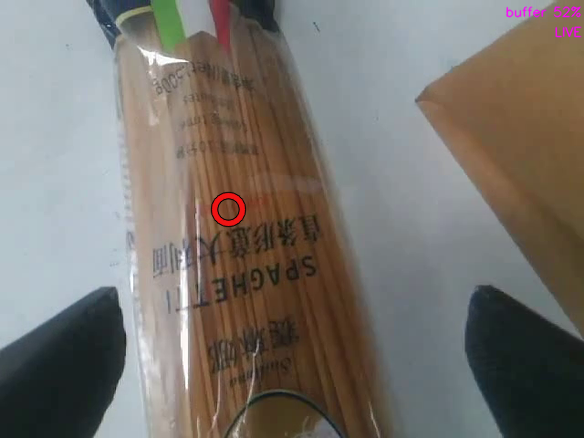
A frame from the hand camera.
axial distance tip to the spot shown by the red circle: 1.9 inches
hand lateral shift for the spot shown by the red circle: 1.0 inches to the left
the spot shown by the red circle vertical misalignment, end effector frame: 0.4 inches up
